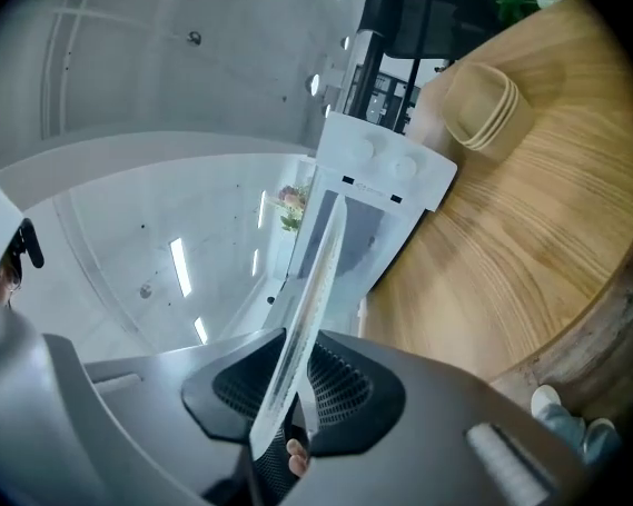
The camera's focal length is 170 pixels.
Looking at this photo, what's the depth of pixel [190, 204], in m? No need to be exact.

2.57 meters

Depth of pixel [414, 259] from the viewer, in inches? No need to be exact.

13 inches

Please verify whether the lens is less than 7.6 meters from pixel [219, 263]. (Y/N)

Y

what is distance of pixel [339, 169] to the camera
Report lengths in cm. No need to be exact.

28 centimeters

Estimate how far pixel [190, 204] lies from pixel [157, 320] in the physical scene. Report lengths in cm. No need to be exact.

249 centimeters

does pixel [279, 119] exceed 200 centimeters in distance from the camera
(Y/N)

Y

